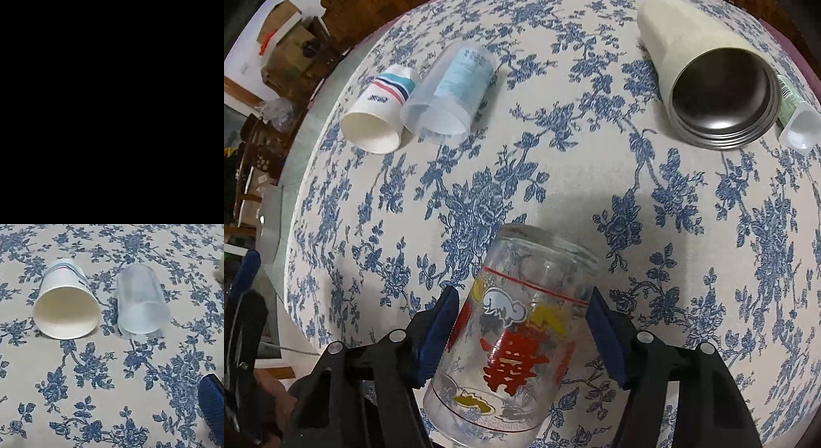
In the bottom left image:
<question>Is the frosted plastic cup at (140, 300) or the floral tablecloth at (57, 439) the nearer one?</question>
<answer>floral tablecloth</answer>
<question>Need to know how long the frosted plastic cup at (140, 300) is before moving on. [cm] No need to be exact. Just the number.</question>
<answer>9</answer>
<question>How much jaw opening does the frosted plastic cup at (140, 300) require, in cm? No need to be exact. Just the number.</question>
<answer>5</answer>
